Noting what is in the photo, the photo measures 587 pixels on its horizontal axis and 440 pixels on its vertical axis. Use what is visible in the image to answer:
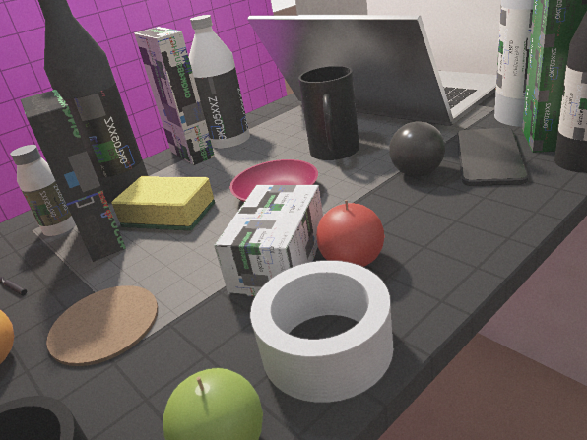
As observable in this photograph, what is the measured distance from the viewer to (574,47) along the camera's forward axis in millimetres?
521

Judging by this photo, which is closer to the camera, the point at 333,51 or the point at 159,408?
the point at 159,408

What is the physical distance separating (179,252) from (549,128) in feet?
1.531

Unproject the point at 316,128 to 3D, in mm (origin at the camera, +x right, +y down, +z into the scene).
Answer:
(32, -125, 682)

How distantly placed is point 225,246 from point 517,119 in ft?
1.568

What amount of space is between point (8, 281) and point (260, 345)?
34.6 centimetres

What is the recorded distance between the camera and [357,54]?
712 mm

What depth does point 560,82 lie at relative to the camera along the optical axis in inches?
22.77

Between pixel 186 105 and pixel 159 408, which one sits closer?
pixel 159 408

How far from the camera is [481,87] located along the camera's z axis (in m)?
0.819

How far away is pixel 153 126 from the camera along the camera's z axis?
112.5 centimetres

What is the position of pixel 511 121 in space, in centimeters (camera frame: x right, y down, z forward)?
(30.7, -13.9, 70.4)

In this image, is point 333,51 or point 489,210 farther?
point 333,51

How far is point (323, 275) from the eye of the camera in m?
0.415

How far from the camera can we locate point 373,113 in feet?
2.683

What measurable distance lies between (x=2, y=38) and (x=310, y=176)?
64.6cm

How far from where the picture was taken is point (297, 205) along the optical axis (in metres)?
0.489
